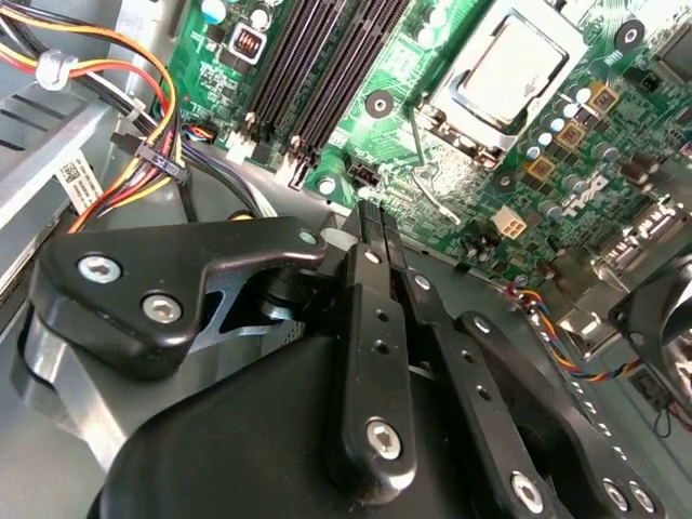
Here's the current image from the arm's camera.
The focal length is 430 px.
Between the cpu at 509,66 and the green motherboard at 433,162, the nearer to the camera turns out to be the cpu.
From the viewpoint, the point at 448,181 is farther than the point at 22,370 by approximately 5 in.
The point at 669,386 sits 6 in from the camera.
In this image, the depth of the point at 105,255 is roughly 3 in.
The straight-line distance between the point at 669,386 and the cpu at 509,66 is 5 in.
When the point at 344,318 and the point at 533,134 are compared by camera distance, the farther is the point at 533,134.
